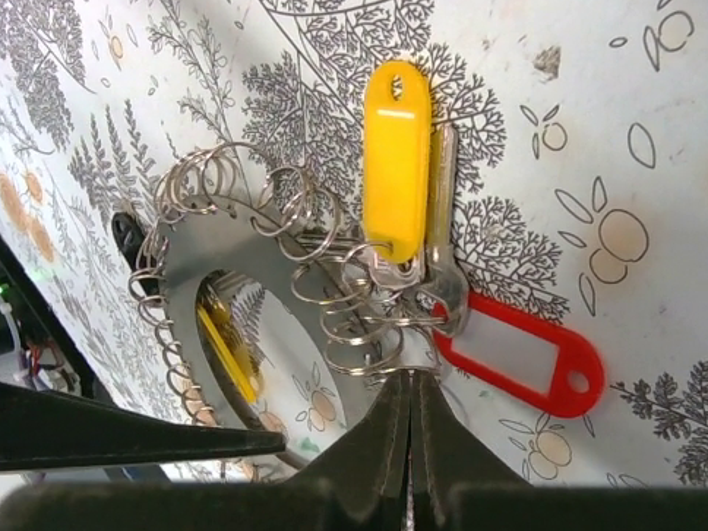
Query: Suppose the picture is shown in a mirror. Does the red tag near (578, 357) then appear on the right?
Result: no
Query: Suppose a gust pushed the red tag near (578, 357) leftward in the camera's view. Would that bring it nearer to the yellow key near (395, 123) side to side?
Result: yes
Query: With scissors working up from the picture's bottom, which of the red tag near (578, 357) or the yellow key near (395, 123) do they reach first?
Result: the red tag
